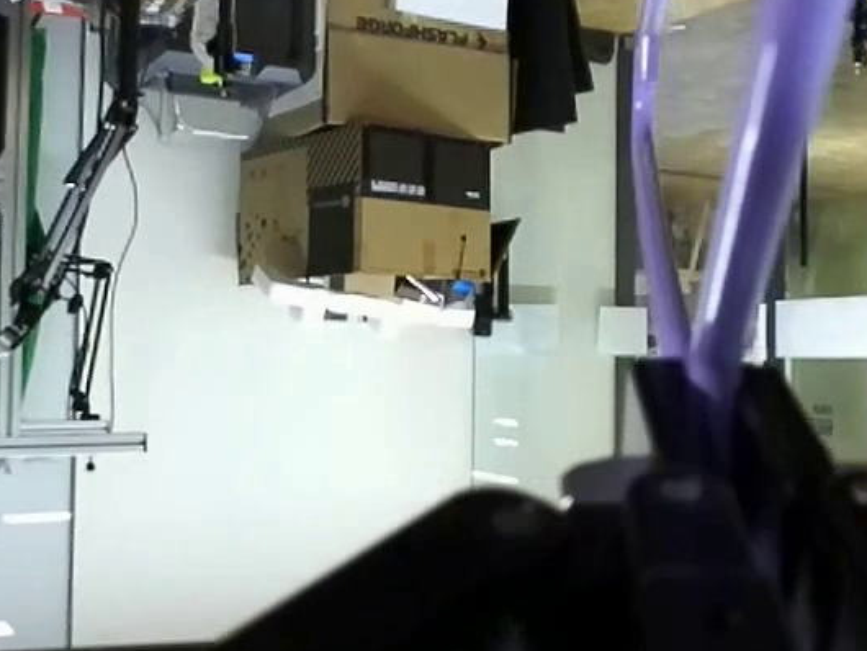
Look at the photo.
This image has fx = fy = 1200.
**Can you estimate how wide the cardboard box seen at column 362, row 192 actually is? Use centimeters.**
My estimate is 45.2cm.

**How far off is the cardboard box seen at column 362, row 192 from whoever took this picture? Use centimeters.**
362.2cm.

